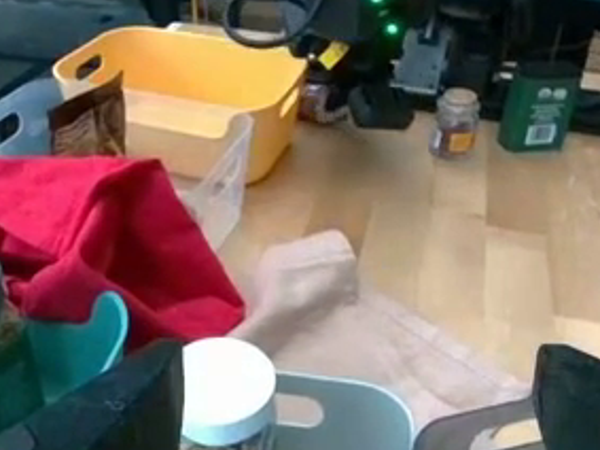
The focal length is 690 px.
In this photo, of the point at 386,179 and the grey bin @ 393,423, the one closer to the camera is the grey bin @ 393,423.
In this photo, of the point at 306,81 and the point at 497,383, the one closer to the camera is the point at 497,383.
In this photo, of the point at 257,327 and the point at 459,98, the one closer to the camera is the point at 257,327.
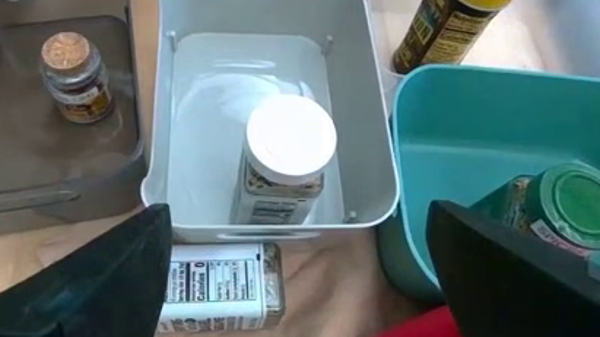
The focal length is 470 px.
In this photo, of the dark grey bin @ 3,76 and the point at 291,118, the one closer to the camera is the point at 291,118.
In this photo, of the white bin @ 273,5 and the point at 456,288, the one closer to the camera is the point at 456,288.
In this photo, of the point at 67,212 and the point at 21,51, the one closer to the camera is the point at 67,212.
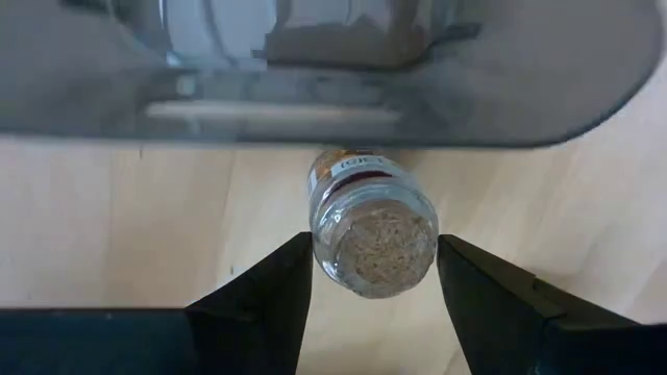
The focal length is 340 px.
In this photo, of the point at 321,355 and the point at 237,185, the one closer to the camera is the point at 237,185.
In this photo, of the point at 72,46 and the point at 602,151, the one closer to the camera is the point at 72,46.
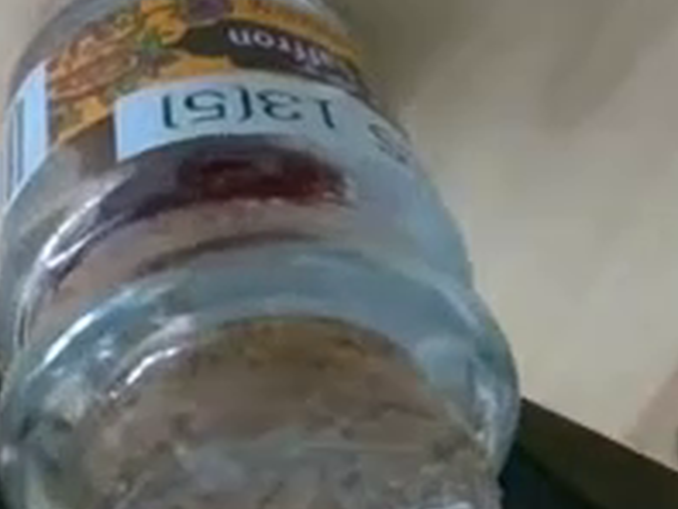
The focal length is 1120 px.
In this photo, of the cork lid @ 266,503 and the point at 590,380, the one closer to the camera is the cork lid @ 266,503.
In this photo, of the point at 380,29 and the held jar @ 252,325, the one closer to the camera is the held jar @ 252,325.
